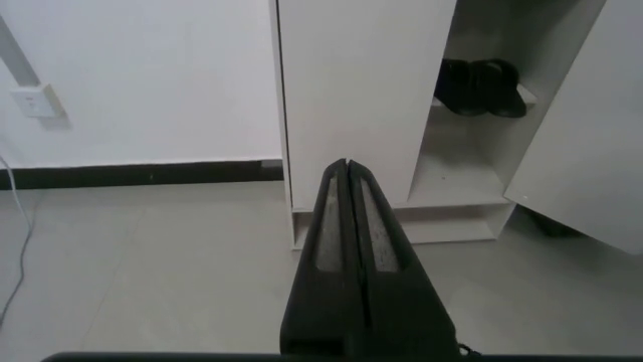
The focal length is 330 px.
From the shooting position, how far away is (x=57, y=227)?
839mm

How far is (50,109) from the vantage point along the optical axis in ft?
2.50

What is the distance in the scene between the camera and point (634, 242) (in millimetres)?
597

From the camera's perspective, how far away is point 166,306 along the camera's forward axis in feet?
2.24

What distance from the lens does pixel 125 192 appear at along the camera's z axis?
0.91 m

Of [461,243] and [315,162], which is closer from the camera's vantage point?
[315,162]

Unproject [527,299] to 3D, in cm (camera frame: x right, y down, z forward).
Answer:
(45.6, 24.7, 71.5)

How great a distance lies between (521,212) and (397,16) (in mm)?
682

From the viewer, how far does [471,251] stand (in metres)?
0.80

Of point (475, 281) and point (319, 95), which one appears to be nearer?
point (319, 95)

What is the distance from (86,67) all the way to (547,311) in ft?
3.74

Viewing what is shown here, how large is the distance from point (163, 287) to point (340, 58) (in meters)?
0.60

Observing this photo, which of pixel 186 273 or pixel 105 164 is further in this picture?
pixel 105 164

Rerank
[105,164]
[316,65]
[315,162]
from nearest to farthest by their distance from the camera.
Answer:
[316,65]
[315,162]
[105,164]

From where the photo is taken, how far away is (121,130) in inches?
32.91

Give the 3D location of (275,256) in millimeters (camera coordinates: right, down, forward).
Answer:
(-104, 166, 775)

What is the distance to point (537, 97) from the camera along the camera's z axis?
62.1 cm

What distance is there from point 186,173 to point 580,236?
1.05m

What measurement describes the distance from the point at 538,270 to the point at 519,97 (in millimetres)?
423

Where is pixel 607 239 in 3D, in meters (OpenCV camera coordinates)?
(0.552, 0.103, 0.625)

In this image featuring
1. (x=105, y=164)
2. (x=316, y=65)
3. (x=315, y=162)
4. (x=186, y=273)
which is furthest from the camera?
(x=105, y=164)

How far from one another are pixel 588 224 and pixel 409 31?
51.9cm

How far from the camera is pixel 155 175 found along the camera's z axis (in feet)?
3.01
